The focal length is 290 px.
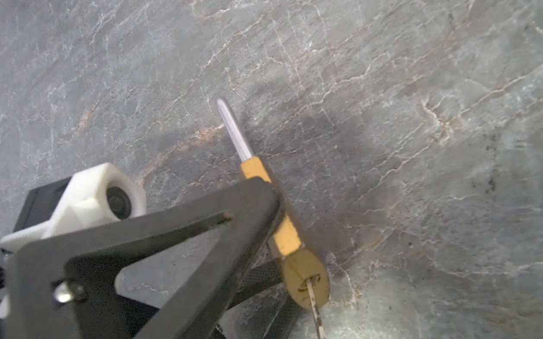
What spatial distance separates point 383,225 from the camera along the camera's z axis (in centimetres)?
13.6

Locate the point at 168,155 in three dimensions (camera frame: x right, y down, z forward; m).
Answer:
(-0.074, -0.008, 0.244)

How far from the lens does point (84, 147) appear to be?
32.0 centimetres

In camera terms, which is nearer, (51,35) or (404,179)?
(404,179)

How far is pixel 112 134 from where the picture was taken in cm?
29.4

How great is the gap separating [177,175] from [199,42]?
9.5cm

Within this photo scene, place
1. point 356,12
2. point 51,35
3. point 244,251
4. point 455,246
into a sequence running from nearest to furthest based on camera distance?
point 244,251 → point 455,246 → point 356,12 → point 51,35

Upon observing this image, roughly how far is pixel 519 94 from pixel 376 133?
0.209 feet

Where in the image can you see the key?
(314,307)

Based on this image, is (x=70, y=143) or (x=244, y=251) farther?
(x=70, y=143)

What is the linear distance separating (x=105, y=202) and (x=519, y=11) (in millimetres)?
211

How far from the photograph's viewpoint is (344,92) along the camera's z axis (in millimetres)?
161

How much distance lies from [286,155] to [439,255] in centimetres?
10.0

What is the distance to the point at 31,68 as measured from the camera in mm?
417

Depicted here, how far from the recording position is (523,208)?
0.102 metres

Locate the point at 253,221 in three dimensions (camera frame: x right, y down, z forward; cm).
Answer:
(-0.5, 1.6, 9.5)

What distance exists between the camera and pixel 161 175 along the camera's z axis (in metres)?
0.246

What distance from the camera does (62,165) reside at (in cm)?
34.0
